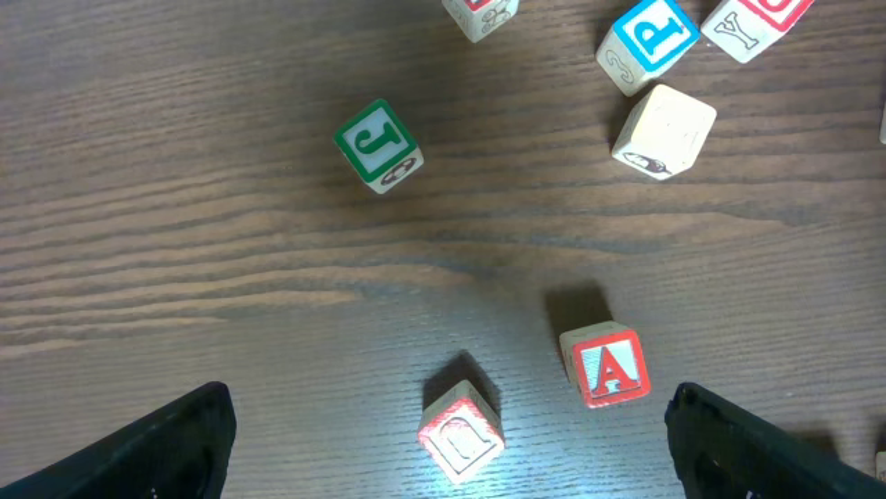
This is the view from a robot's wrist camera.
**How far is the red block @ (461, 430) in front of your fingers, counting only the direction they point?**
2.9 in

